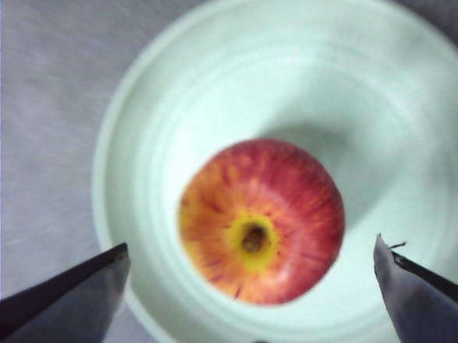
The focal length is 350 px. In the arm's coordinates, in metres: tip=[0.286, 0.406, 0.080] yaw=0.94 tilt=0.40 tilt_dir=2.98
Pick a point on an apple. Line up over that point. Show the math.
Apple: pixel (262, 220)
Where the gripper would land: (255, 253)
Error right in the picture ≈ 0.004 m
Error up in the picture ≈ 0.014 m
Picture right, in the arm's axes = (cos(yaw), sin(yaw)) = (cos(0.94), sin(0.94)) = (0.590, 0.808)
Picture up, in the arm's axes = (-sin(yaw), cos(yaw)) = (-0.808, 0.590)
Move = error right × picture right + error up × picture up = 0.004 × (0.590, 0.808) + 0.014 × (-0.808, 0.590) = (-0.009, 0.011) m
Goal = tip + move = (0.286, 0.406) + (-0.009, 0.011) = (0.277, 0.417) m
Distance to move = √((-0.009)² + 0.011²) = 0.014 m
Already lined up (within 0.02 m)? 0.014 < 0.02, so yes
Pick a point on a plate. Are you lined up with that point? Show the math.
Plate: pixel (157, 140)
Where the gripper would land: (255, 253)
Error right in the picture ≈ -0.069 m
Error up in the picture ≈ 0.050 m
Picture right, in the arm's axes = (cos(yaw), sin(yaw)) = (cos(0.94), sin(0.94)) = (0.590, 0.808)
Picture up, in the arm's axes = (-sin(yaw), cos(yaw)) = (-0.808, 0.590)
Move = error right × picture right + error up × picture up = -0.069 × (0.590, 0.808) + 0.050 × (-0.808, 0.590) = (-0.081, -0.026) m
Goal = tip + move = (0.286, 0.406) + (-0.081, -0.026) = (0.205, 0.380) m
Distance to move = √((-0.081)² + (-0.026)²) = 0.085 m
Lined up (within 0.02 m)? 0.085 ≥ 0.02, so no
